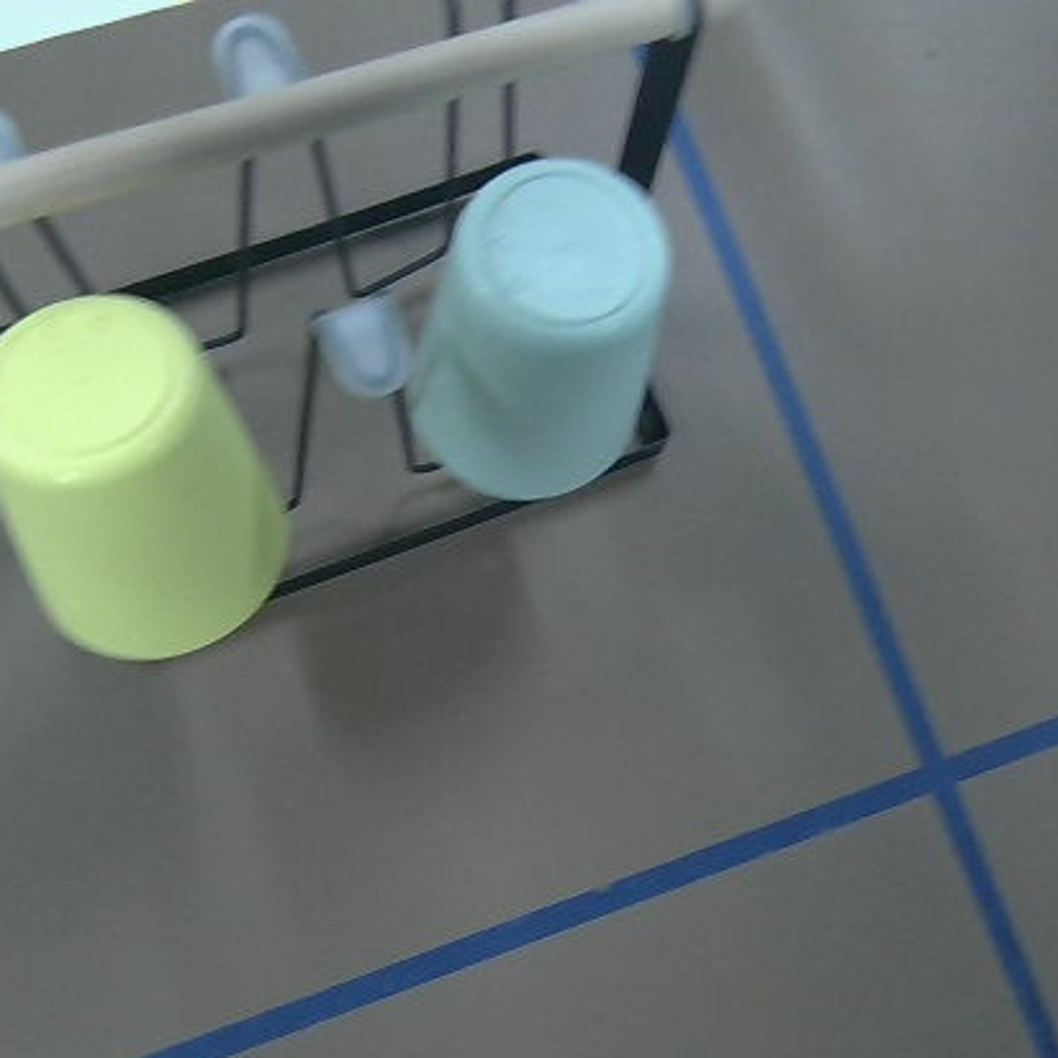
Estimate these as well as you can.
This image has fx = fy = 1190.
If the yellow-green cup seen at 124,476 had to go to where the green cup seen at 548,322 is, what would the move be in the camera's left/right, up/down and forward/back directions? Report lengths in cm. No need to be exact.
Right 11cm, up 4cm, forward 1cm.
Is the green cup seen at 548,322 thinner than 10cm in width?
Yes.
